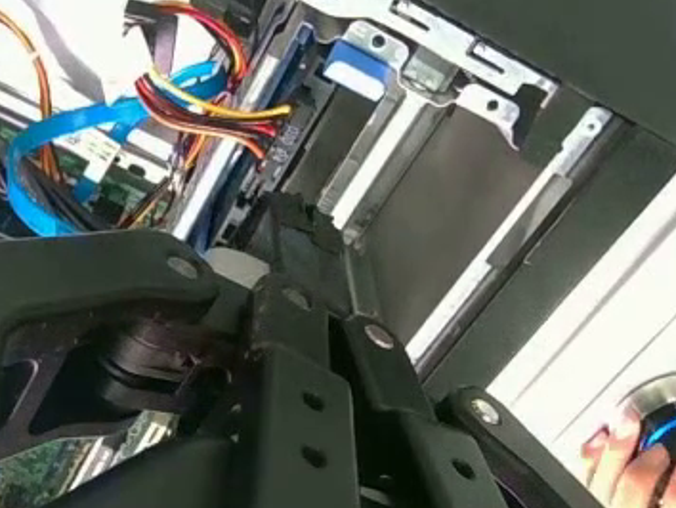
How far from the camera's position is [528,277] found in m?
0.219

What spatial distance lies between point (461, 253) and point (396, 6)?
12.3 centimetres

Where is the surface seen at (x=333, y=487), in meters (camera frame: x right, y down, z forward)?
(-0.001, 0.024, 0.078)

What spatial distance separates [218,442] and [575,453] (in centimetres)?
45.2

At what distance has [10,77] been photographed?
346 mm

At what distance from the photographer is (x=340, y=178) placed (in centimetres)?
22.4

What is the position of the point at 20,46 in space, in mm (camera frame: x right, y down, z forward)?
(-147, -96, 339)

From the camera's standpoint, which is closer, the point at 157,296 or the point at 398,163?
the point at 157,296

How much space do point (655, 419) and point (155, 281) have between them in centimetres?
41.9

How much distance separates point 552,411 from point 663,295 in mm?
95

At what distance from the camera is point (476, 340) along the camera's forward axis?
9.01 inches

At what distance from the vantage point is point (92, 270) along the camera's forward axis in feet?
0.319

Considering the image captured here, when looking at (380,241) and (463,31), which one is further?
(380,241)

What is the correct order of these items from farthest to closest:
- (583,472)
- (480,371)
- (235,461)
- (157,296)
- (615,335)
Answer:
(583,472)
(615,335)
(480,371)
(157,296)
(235,461)

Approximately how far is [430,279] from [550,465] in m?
0.191

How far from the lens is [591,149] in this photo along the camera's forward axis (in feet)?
0.682

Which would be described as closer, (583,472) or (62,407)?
(62,407)

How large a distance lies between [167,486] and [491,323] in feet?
0.534

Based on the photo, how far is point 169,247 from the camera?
114 mm

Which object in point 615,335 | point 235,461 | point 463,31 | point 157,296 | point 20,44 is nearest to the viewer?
point 235,461

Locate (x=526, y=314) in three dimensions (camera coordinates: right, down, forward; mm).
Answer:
(53, 17, 225)

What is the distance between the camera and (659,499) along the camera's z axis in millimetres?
442

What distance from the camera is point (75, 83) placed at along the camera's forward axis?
35.6 cm
